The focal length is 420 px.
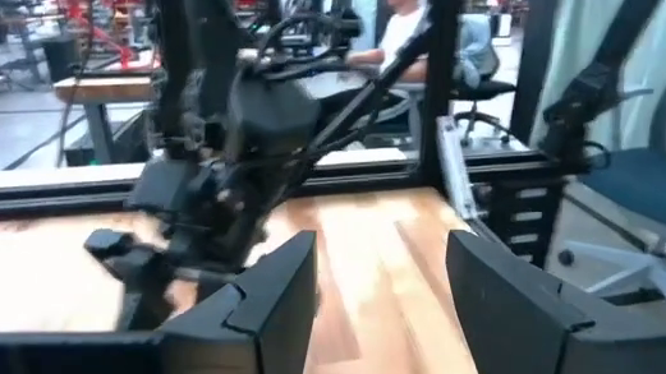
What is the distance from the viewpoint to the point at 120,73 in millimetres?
1510

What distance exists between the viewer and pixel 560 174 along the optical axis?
655 millimetres

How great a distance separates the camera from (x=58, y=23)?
4535mm

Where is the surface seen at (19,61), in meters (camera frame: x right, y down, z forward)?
(-3.368, -1.351, 4.530)

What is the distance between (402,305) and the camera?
1.285 ft

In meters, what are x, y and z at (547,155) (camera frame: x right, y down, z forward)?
(0.360, -0.054, 0.676)

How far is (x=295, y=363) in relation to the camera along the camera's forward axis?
0.274ft

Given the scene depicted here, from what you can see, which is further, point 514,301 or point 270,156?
point 270,156

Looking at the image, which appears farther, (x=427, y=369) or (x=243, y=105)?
(x=427, y=369)

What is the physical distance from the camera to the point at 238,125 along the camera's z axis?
272 millimetres

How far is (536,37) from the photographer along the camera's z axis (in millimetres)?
2753

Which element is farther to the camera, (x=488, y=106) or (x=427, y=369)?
(x=488, y=106)

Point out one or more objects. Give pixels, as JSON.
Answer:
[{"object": "person", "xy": [405, 10]}]

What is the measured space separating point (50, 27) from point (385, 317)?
548.0cm

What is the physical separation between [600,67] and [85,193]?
78.4cm

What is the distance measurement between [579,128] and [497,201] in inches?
6.87

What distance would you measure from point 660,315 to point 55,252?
189.8cm

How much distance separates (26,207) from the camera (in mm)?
557
